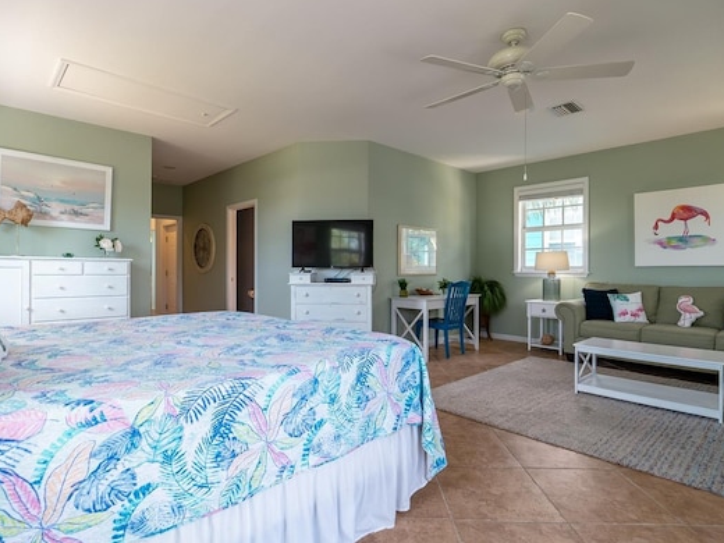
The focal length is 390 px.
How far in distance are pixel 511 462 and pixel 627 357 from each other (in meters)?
1.56

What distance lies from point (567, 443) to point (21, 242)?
15.8 ft

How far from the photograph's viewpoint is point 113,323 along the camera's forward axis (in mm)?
2225

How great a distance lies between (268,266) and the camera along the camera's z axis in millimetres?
5189

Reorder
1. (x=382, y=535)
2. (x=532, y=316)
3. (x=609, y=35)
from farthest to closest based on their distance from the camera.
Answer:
1. (x=532, y=316)
2. (x=609, y=35)
3. (x=382, y=535)

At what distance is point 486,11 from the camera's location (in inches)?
93.4

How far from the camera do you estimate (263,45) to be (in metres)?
2.64

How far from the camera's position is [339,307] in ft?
14.5

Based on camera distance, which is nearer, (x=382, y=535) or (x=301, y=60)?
(x=382, y=535)

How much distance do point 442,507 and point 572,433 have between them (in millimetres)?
1309

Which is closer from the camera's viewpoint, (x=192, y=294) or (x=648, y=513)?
(x=648, y=513)

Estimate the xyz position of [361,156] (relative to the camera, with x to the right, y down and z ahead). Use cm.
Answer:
(-2, -139, 468)

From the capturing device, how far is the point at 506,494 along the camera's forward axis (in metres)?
1.93

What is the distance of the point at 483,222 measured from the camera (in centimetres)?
642

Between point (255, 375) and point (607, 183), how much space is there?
18.1ft

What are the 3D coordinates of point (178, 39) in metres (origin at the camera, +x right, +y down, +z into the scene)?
(-1.24, -1.57, 2.54)

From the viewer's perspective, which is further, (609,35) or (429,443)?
(609,35)

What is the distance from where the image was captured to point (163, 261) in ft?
25.7

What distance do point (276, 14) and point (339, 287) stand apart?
2741mm

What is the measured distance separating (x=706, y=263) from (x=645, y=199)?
37.8 inches

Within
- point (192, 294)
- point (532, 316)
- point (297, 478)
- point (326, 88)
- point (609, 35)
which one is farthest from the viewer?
point (192, 294)

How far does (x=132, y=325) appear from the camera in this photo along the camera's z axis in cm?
216

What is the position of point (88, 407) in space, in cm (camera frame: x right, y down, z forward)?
(-67, 33, 91)
